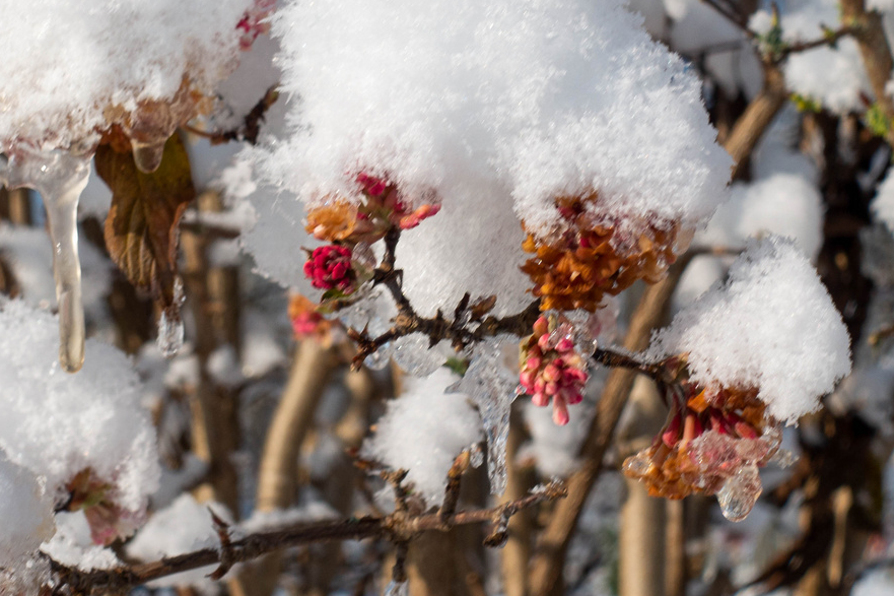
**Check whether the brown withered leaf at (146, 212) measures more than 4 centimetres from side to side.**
no

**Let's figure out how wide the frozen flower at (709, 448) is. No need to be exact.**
around 3 centimetres

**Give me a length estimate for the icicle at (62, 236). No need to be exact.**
around 5 centimetres

